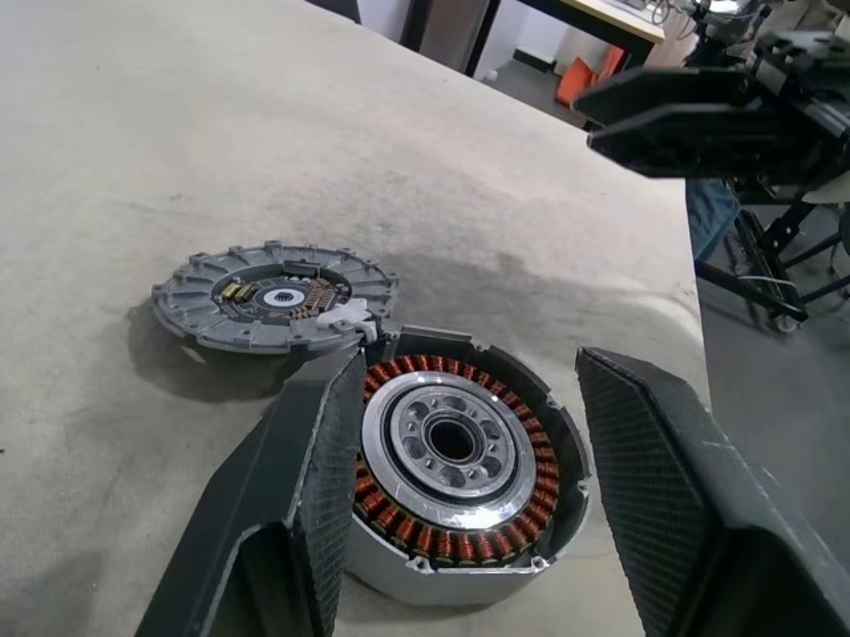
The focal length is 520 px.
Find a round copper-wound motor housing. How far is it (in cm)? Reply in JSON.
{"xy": [470, 487], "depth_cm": 13.8}
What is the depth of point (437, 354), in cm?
17.6
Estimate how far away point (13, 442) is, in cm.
13.6
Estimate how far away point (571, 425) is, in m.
0.160
